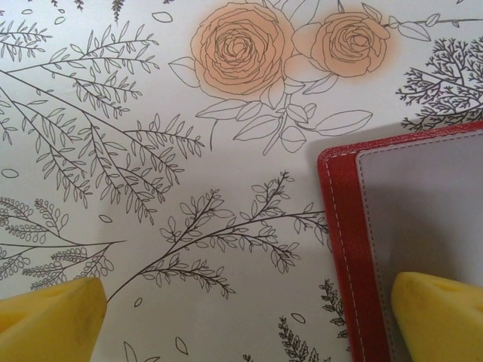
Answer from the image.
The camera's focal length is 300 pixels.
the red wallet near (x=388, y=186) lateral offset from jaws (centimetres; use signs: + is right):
+4.5
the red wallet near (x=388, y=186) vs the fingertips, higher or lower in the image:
higher
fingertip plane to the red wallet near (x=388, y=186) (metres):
0.016
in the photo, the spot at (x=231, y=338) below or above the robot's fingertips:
below
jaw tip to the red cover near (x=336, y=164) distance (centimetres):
5.0
